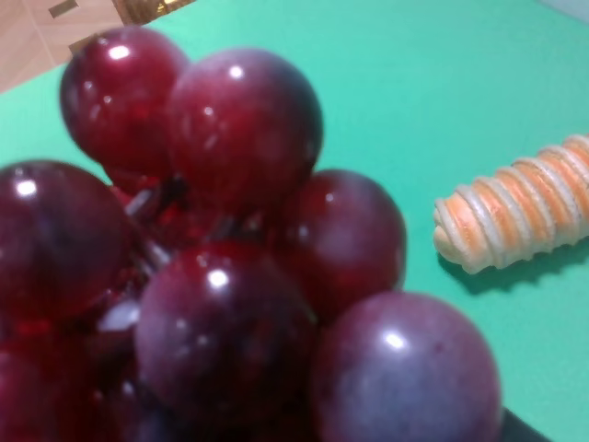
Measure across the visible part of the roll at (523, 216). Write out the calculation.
Physical span ≈ 5.5 cm
Opposite edges: (502, 167), (539, 252)
Apparent span = sqrt((539 - 502)^2 + (252 - 167)^2) = 93 px
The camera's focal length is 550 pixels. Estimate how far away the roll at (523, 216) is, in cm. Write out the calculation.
Depth = focal length * physical span / apparent span = 550 * 5.5 / 93 = 32.5 cm
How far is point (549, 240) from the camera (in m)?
0.322
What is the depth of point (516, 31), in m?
0.483
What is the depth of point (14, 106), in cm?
58.6
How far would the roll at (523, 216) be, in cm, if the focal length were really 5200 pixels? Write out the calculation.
Depth = focal length * physical span / apparent span = 5200 * 5.5 / 93 = 307.5 cm
